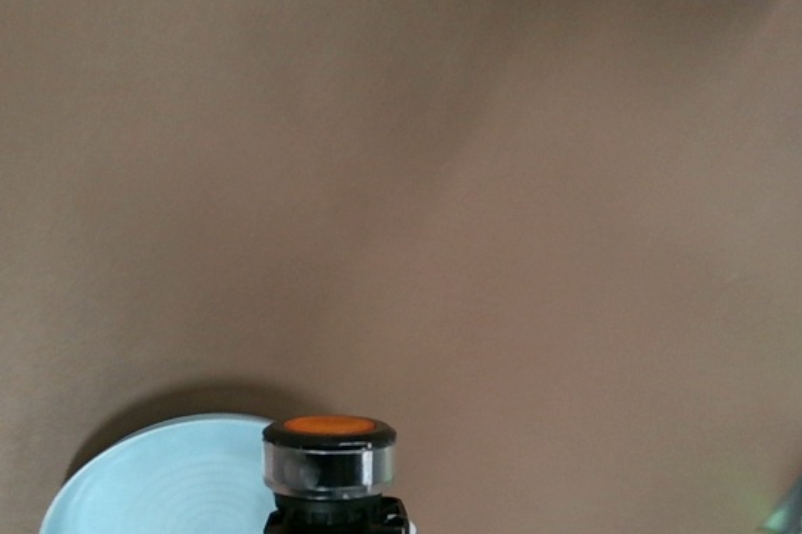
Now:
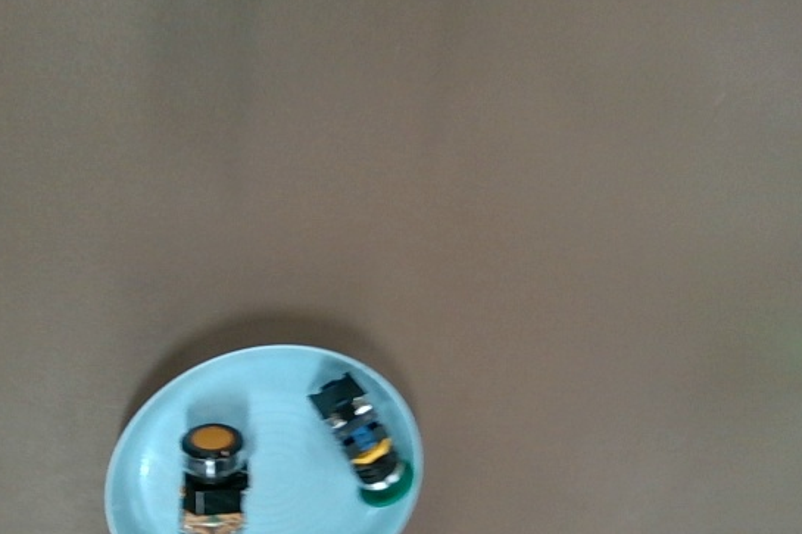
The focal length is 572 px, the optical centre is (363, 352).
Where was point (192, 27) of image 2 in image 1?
[246, 100]
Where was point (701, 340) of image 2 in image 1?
[653, 484]
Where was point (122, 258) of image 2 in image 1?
[117, 302]
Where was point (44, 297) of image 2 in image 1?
[26, 323]
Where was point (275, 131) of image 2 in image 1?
[303, 216]
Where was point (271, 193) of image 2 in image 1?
[283, 273]
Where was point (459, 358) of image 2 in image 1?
[424, 458]
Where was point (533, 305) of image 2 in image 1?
[507, 424]
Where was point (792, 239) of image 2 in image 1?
[760, 412]
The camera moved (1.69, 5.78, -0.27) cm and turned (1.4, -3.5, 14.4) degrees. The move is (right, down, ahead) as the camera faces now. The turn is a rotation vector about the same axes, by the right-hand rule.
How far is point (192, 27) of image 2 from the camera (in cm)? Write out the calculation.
In image 1: (246, 100)
Lens distortion: small
With the camera's turn undone = (246, 100) rotated by (-1.4, 3.5, -14.4) degrees = (227, 151)
Disparity in y = 151 - 27 = 124 px
Pixels from centre = 151 - 352 = -201 px
Depth = (focal length × move down - pixels from centre × move ahead) / disparity = (572 × 5.78 - (-201) × (-0.27)) / 124 = (3306.16 - 54.27) / 124 = 3251.89 / 124 = 26.2 cm
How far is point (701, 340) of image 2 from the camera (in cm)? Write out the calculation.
In image 1: (653, 484)
Lens distortion: small
With the camera's turn undone = (653, 484) rotated by (-1.4, 3.5, -14.4) degrees = (726, 420)
Disparity in y = 420 - 340 = 80 px
Pixels from centre = 420 - 352 = 68 px
Depth = (focal length × move down - pixels from centre × move ahead) / disparity = (572 × 5.78 - 68 × (-0.27)) / 80 = (3306.16 - (-18.36)) / 80 = 3324.52 / 80 = 41.6 cm
